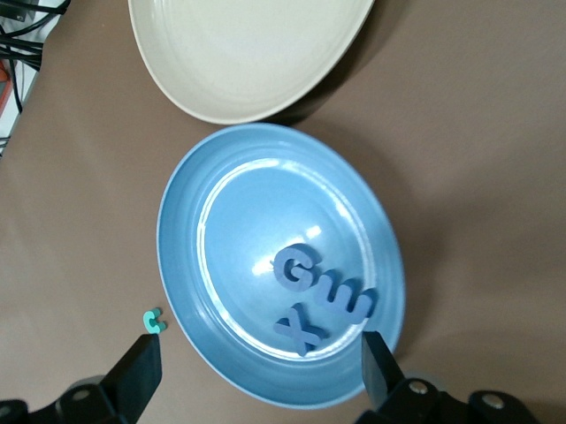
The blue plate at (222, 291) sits 12 centimeters from the gripper's fingertips.
